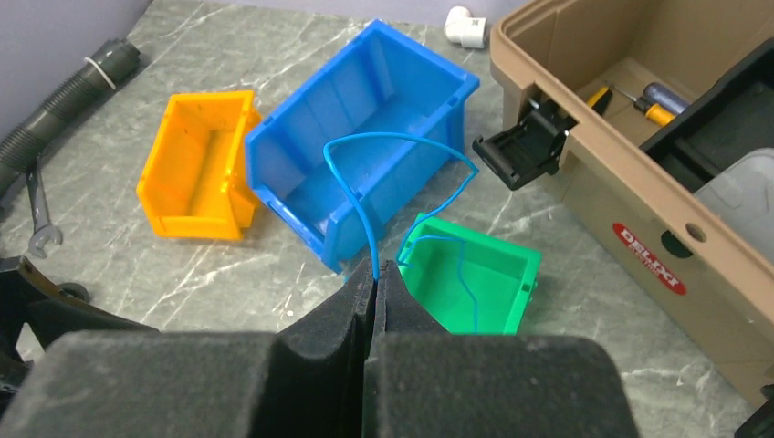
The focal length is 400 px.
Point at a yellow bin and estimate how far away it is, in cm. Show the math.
Position in the image: (200, 203)
Edges: (197, 237), (199, 93)
Size in the image = √((199 - 197)² + (237 - 93)²) = 144 px
True size ≈ 18.5 cm
Depth = focal length · true size / size in the image = 400 · 18.5 / 144 = 51.4 cm
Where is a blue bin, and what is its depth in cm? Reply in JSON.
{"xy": [388, 87], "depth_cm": 52.0}
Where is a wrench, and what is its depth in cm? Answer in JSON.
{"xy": [47, 233], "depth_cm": 56.3}
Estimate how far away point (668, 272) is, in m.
0.328
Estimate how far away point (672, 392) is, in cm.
35.9
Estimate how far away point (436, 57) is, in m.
0.413
